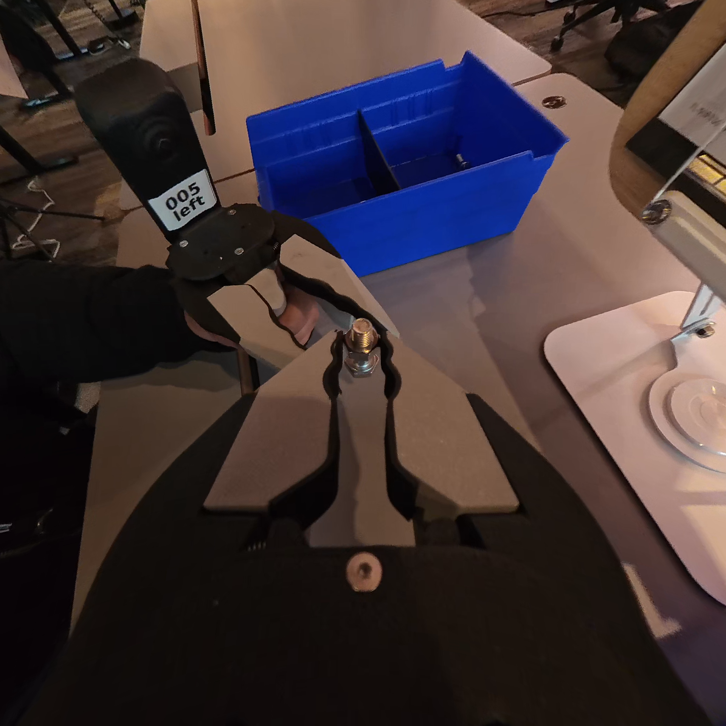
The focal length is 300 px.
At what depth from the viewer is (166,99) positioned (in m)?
0.144

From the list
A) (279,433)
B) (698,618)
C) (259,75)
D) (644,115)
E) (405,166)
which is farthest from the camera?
(259,75)

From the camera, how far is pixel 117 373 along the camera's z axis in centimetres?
33.5

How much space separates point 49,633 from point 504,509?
0.455 m

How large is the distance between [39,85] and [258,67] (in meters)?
4.234

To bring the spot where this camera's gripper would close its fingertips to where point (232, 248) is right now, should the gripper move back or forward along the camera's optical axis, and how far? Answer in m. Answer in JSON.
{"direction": "forward", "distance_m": 0.047}

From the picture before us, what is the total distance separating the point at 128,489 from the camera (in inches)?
11.22

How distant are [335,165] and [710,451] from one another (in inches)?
19.46

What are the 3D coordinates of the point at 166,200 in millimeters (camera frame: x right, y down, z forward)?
(-118, -98, 184)

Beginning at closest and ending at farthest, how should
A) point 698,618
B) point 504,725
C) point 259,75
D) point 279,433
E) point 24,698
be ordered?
1. point 504,725
2. point 279,433
3. point 698,618
4. point 24,698
5. point 259,75

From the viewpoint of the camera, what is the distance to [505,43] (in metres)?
0.569

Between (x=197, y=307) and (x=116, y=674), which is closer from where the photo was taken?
(x=116, y=674)

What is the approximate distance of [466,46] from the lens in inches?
22.90

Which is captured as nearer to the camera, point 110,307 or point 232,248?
point 232,248

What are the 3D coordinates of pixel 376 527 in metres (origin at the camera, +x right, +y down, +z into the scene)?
(0.010, 0.131, 0.244)

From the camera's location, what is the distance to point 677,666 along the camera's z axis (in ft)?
0.613

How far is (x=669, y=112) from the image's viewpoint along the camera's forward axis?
0.524ft

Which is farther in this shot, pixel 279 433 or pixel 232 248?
pixel 232 248

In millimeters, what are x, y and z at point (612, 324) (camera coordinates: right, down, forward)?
(237, -37, 289)

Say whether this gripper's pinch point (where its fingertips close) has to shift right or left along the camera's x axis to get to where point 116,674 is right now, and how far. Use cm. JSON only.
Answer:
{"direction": "left", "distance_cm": 3.2}

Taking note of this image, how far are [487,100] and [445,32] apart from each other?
1.528 ft

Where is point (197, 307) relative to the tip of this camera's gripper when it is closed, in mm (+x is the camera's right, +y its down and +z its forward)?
(-100, -19, 32)

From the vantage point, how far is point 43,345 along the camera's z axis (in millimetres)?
304

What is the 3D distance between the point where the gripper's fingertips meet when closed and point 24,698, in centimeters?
44.5

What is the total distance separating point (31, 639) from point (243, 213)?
41.9 cm

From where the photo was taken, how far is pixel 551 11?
7.307 ft

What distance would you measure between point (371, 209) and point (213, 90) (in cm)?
66.7
